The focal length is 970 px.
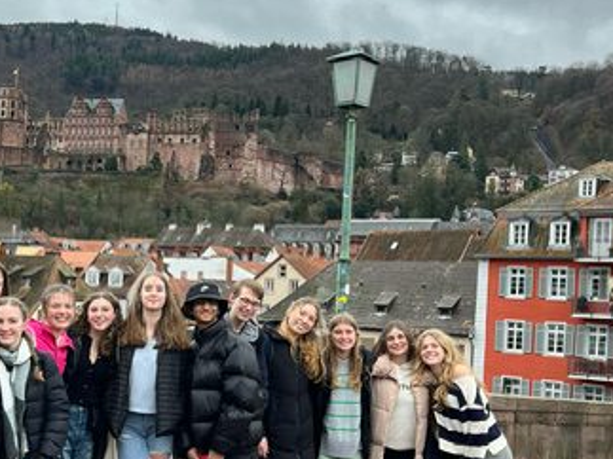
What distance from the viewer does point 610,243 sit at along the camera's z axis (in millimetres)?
44106

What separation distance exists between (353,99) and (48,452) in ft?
21.9

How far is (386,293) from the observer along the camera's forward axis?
50.3m

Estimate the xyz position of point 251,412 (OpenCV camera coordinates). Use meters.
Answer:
(-0.30, 1.00, 5.25)

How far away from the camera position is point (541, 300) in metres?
45.3

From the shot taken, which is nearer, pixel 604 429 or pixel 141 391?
pixel 141 391

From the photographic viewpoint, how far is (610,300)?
143ft

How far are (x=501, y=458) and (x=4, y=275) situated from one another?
3.15 m

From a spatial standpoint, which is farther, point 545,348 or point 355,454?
point 545,348

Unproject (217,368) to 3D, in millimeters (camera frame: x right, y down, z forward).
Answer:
(-481, 755, 5191)

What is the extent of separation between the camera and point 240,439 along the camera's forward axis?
523cm

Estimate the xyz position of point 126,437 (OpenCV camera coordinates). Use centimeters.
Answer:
(-99, 115, 522)

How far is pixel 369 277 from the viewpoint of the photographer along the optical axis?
52149 millimetres

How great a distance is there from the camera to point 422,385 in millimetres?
6132

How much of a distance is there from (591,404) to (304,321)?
7444 millimetres

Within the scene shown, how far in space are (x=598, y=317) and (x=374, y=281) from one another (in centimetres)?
1235

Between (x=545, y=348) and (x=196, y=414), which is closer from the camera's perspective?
(x=196, y=414)

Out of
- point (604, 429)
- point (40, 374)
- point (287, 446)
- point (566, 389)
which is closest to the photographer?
point (40, 374)

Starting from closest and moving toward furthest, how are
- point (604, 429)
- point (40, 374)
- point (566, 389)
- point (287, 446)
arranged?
1. point (40, 374)
2. point (287, 446)
3. point (604, 429)
4. point (566, 389)

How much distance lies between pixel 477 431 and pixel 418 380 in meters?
0.48

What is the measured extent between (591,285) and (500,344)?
4780 mm

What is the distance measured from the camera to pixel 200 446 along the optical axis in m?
5.21

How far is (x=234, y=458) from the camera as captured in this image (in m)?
5.41
